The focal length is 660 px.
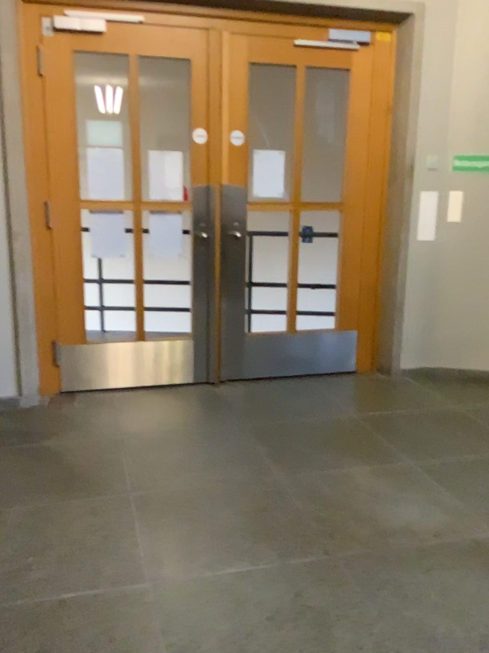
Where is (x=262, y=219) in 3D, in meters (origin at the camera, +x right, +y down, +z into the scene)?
(0.12, -0.71, 4.38)

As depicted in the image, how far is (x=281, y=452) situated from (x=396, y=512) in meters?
0.77

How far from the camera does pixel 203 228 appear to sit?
4260 millimetres

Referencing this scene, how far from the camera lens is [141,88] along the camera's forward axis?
3991 mm

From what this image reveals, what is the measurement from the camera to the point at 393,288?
14.8 ft

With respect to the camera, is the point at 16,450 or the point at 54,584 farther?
the point at 16,450

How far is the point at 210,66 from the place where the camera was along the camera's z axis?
4057mm

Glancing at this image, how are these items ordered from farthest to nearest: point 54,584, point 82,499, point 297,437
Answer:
point 297,437
point 82,499
point 54,584

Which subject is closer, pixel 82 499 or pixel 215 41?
pixel 82 499

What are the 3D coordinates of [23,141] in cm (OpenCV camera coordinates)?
(-123, -103, 368)

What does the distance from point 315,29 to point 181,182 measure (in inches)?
50.3

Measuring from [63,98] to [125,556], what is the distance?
269 cm

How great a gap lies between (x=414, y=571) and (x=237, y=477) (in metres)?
0.99

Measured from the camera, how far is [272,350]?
4.58 meters

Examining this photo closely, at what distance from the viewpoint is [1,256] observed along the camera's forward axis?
12.5 ft

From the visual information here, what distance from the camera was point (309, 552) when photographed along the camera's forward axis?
97.6 inches

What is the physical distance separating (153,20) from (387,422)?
274 centimetres

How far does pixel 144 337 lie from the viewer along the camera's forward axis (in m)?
4.35

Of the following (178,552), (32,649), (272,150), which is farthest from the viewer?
(272,150)

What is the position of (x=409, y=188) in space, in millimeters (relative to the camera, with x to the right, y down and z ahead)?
(1098, -921, 4365)

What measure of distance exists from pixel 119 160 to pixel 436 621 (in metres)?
3.11

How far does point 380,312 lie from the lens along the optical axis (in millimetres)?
4625
